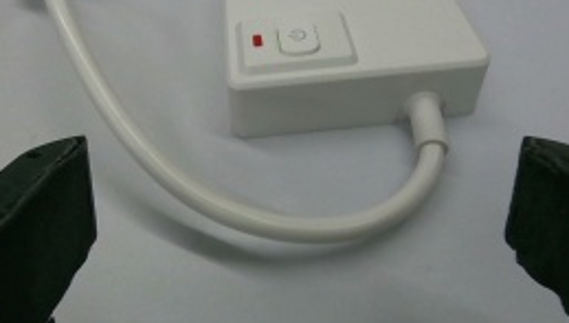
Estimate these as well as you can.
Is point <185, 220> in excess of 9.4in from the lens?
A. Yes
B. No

B

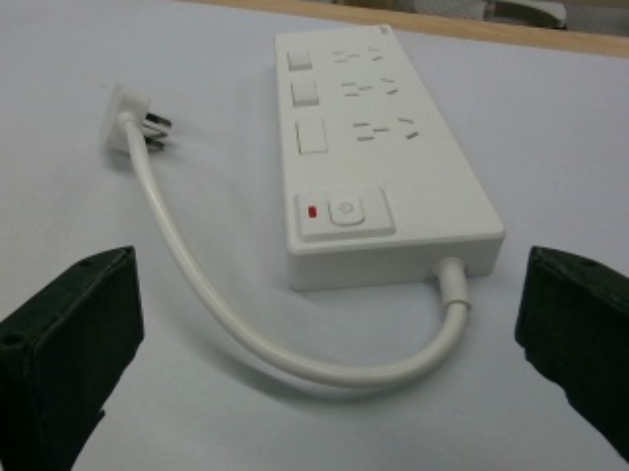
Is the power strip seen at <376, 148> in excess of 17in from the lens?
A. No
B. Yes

A

